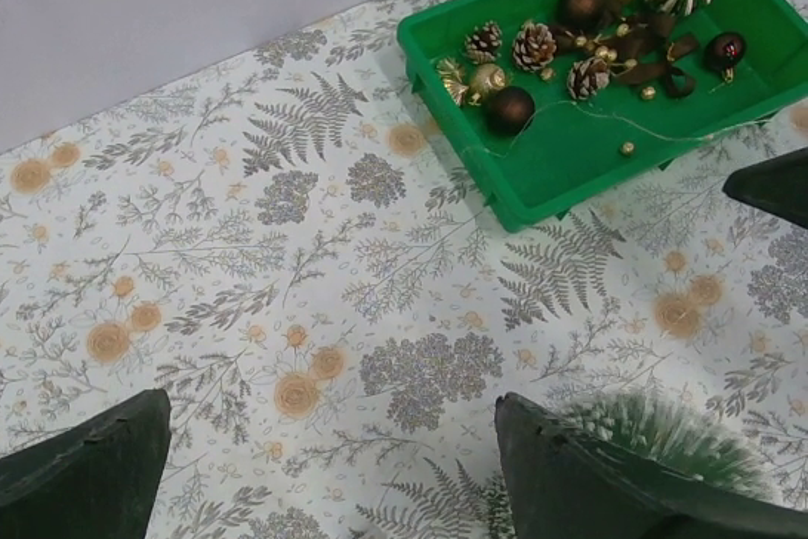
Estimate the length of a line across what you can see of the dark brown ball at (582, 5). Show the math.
Physical span ≈ 4.8 cm
Edge pixels: (558, 5), (606, 5)
Span in the image = 606 - 558 = 48 px
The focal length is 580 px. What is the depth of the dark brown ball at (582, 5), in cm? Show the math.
Depth = focal length * physical span / span in the image = 580 * 4.8 / 48 = 58.0 cm
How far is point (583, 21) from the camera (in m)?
0.61
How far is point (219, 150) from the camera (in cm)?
59.6
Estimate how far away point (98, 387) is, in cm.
52.3
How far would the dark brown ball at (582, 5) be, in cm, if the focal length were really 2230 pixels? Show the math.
Depth = focal length * physical span / span in the image = 2230 * 4.8 / 48 = 223.0 cm
